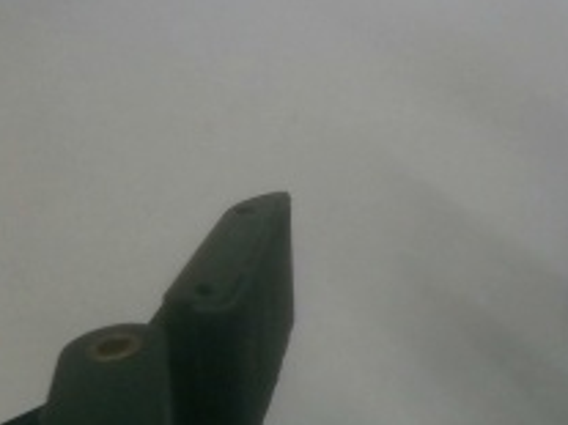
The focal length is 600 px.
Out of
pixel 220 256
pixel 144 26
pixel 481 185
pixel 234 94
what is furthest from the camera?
pixel 144 26

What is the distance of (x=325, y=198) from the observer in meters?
0.17

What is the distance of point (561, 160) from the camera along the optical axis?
0.15 meters

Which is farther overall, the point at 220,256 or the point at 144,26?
the point at 144,26

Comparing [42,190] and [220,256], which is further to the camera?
[42,190]

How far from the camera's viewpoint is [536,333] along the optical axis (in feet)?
0.46

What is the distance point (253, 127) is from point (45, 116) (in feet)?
0.24

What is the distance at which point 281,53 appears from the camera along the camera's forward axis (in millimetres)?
194

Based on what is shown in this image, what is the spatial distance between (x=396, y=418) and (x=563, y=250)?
6.0 centimetres

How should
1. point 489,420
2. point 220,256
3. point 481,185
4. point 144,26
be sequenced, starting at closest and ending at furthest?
point 220,256 → point 489,420 → point 481,185 → point 144,26

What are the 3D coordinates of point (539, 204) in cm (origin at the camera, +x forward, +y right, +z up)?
(15.2, 6.9, 0.2)

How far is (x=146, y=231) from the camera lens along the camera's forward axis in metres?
0.18

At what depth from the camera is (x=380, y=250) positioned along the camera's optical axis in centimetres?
15.9

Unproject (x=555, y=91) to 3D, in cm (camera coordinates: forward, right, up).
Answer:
(16.3, 7.9, 3.5)

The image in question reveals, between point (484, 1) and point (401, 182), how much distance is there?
69 millimetres

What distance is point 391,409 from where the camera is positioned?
0.470 feet

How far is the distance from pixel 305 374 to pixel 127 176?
0.08 m

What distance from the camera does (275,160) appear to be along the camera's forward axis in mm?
179

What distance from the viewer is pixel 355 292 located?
0.16 meters

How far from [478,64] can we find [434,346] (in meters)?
0.09

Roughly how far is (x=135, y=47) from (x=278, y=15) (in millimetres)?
50

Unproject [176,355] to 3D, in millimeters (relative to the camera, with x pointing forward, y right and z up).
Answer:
(73, -12, -17)

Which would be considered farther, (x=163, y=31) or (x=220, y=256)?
(x=163, y=31)
